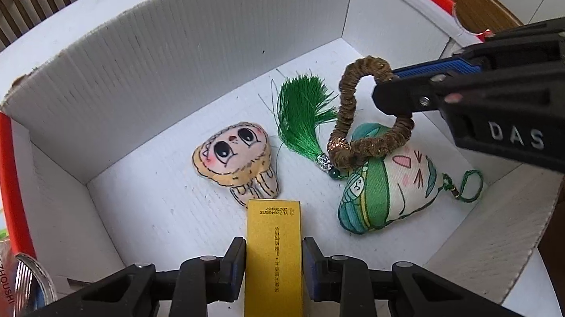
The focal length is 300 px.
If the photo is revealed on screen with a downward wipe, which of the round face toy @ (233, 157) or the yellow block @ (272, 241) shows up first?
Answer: The round face toy.
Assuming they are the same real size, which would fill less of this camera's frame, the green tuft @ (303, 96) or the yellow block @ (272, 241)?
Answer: The green tuft.
